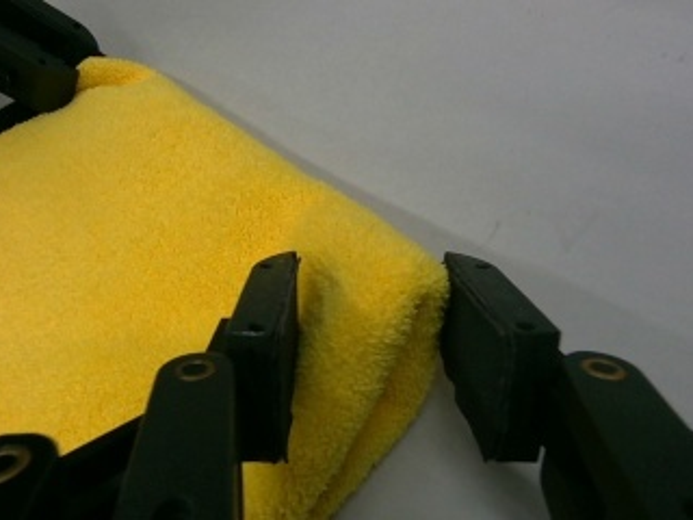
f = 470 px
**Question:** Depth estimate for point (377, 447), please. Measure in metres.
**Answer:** 0.10 metres

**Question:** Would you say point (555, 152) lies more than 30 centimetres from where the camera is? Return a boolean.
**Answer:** false

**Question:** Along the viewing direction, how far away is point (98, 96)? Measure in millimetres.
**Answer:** 175 millimetres

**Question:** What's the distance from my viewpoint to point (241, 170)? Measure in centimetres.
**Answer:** 14 centimetres

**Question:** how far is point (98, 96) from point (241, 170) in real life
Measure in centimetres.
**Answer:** 8 centimetres

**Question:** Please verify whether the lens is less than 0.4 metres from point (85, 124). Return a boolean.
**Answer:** true

